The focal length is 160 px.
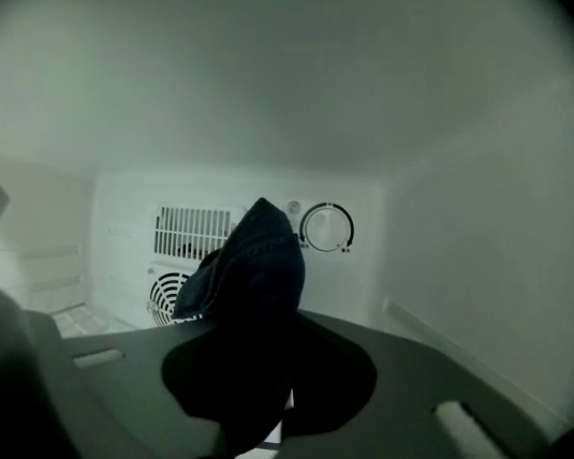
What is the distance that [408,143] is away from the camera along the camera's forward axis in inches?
2.88

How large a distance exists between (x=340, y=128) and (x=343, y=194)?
60 millimetres

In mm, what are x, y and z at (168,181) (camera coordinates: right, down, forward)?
(-113, -46, 130)

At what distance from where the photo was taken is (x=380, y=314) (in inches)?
4.52

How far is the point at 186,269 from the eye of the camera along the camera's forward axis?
12.7 cm

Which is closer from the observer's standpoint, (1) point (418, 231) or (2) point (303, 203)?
(1) point (418, 231)

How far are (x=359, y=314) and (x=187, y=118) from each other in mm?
188

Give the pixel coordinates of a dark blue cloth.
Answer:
(250, 264)

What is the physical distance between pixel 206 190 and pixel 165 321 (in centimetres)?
13.5

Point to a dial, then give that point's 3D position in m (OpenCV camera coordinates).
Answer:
(326,227), at (0.032, -0.001, 0.129)

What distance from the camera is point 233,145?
0.324 feet

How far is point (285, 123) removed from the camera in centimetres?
7.6

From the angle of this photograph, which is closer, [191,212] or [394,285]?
[394,285]

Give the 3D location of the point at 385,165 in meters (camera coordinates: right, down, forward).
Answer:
(0.070, -0.045, 0.102)

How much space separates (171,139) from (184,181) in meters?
0.05

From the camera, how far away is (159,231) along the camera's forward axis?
0.431 ft

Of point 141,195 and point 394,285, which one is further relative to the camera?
point 141,195

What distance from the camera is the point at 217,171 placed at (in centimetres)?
12.8

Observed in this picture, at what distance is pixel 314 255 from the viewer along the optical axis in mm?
130
